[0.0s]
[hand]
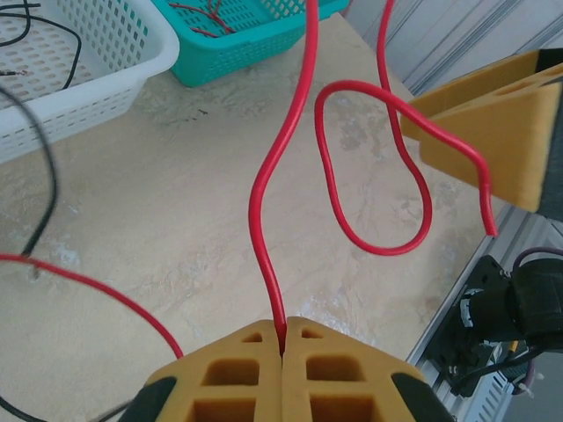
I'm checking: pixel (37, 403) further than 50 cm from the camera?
Nope
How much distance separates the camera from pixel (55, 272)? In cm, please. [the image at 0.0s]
29.0
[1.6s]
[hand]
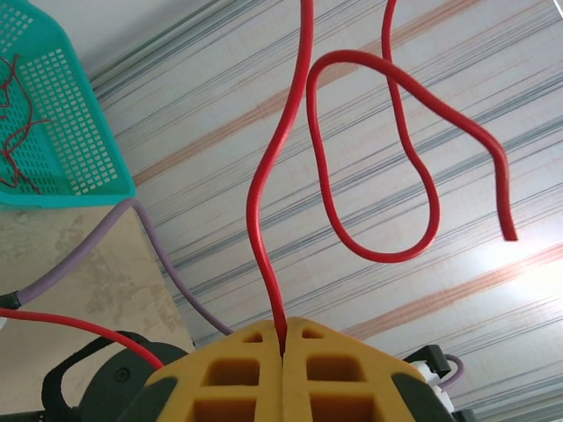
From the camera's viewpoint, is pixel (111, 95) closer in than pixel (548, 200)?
Nope
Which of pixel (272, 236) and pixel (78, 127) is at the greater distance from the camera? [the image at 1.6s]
pixel (272, 236)
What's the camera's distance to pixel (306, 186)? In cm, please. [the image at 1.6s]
74.4
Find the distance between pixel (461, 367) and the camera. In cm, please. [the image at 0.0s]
39.7
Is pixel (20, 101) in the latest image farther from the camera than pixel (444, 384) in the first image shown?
Yep
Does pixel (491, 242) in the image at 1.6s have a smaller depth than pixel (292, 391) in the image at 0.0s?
Nope
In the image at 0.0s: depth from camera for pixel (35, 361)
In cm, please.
26.1
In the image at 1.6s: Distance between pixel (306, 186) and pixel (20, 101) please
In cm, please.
54.1
